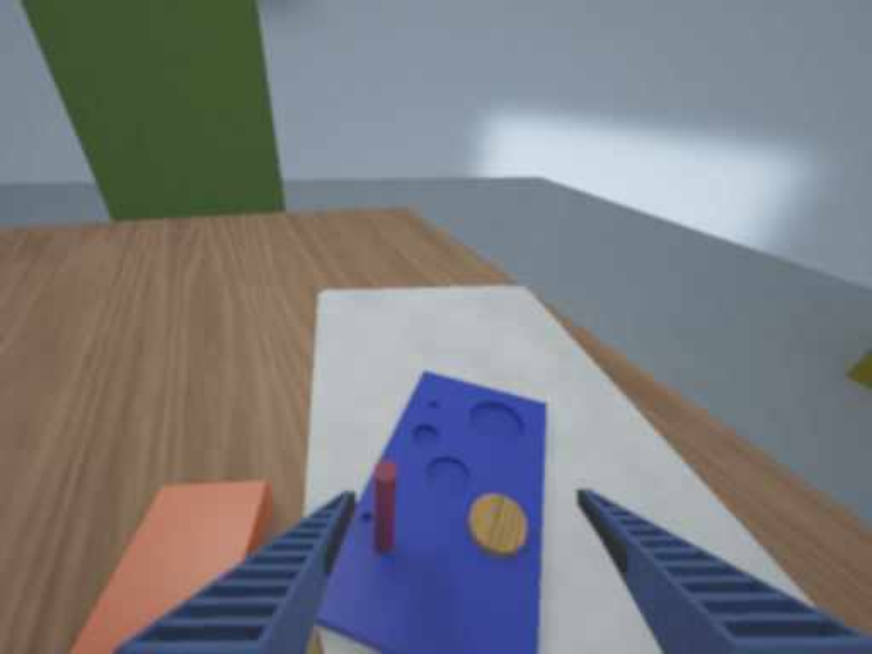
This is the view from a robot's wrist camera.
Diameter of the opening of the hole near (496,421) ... 4cm
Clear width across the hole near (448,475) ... 3cm
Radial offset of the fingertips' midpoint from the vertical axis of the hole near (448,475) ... 7cm
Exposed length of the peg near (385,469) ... 7cm
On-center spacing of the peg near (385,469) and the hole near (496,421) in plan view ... 12cm
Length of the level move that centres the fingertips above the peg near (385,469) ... 4cm
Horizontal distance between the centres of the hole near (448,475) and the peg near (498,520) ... 4cm
